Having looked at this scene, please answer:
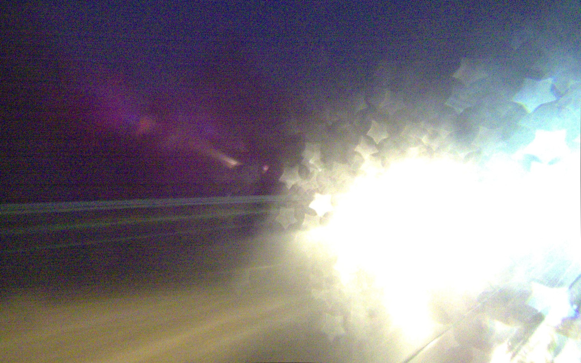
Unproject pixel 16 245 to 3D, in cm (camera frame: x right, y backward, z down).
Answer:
(-598, -664, 143)

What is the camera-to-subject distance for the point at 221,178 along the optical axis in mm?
20476

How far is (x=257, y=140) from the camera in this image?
2189cm

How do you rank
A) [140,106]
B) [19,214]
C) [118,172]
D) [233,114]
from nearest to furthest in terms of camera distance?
[19,214]
[118,172]
[140,106]
[233,114]

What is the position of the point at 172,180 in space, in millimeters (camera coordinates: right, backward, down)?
(-7583, -20044, 143)

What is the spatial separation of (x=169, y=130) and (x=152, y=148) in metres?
3.51

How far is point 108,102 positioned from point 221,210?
802cm

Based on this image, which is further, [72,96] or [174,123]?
[174,123]

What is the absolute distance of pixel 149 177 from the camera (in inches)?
649

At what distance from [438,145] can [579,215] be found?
2896 cm

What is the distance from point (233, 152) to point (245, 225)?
11.8 m

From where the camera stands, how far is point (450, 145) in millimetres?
48193

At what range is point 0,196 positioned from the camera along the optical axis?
38.3 ft

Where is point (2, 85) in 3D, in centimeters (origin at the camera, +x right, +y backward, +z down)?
(-1334, -1412, -418)

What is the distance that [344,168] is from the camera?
1157 inches

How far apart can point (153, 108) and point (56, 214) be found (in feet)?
26.6

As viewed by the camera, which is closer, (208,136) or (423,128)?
(208,136)

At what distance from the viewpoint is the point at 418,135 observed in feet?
139

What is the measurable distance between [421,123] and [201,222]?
134 feet

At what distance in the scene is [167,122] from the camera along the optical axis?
18.4 m

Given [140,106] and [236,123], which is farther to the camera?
[236,123]

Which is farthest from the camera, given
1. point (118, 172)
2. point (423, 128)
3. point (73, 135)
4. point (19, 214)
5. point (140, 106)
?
point (423, 128)

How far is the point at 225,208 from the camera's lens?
13.8 metres
